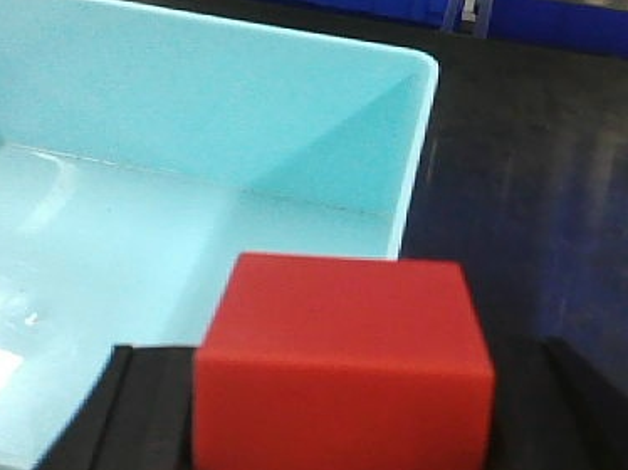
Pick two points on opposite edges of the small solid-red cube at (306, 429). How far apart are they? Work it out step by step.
Actual span ~ 3.2 cm
Opposite edges: (195, 425), (487, 437)
Span in pixels = sqrt((487 - 195)**2 + (437 - 425)**2) = 292 px
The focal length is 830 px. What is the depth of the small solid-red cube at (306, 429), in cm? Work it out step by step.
Depth = focal length * actual span / span in pixels = 830 * 3.2 / 292 = 9.1 cm
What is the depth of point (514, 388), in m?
0.094
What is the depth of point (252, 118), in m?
0.421
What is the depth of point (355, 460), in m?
0.091
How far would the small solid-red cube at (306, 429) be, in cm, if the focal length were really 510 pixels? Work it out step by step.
Depth = focal length * actual span / span in pixels = 510 * 3.2 / 292 = 5.6 cm
